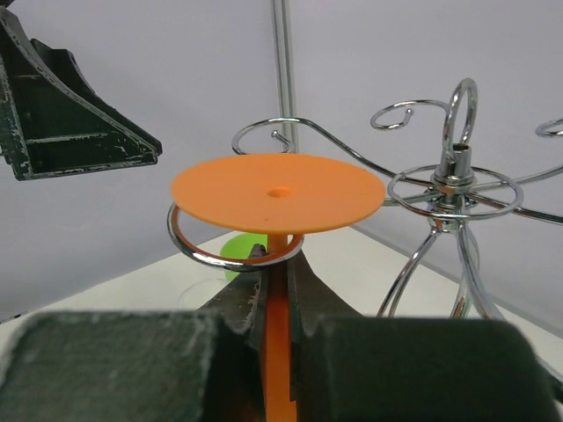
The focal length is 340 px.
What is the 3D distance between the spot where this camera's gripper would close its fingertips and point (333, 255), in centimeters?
52.4

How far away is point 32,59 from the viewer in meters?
0.201

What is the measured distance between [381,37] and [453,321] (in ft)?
2.085

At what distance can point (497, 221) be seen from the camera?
511 millimetres

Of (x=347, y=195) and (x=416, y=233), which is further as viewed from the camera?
(x=416, y=233)

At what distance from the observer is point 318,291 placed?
3.67 inches

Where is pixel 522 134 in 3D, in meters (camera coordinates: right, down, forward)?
(0.315, -0.103, 0.444)

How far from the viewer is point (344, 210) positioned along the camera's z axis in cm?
10.5

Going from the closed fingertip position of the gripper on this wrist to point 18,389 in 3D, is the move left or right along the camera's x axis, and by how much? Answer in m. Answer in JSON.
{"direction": "left", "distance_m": 0.022}

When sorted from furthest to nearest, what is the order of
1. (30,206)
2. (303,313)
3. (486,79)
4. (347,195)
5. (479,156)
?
(30,206)
(479,156)
(486,79)
(347,195)
(303,313)

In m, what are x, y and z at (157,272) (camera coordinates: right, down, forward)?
(-0.241, 0.114, 0.660)

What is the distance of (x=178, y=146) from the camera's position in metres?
0.714

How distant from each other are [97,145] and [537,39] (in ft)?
1.594

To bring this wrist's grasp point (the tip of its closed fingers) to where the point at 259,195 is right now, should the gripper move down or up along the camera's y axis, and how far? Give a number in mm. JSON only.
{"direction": "up", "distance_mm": 24}

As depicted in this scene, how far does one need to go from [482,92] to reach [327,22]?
1.100ft

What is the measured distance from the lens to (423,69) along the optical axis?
1.732ft

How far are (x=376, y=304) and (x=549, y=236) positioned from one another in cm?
25.2

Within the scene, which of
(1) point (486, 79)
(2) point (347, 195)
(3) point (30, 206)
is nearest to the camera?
(2) point (347, 195)

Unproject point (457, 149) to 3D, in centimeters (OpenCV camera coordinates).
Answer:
(8.0, -2.9, 15.5)

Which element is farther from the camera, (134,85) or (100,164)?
(134,85)

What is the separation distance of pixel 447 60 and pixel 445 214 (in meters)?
0.439

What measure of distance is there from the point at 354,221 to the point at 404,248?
2.069 feet

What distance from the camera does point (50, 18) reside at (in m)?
0.528

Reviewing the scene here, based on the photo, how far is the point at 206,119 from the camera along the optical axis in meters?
0.726

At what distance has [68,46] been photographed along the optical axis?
0.552 metres

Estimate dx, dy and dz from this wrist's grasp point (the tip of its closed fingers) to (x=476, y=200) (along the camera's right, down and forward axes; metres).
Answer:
(0.089, -0.024, 0.004)

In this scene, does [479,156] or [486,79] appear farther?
[479,156]
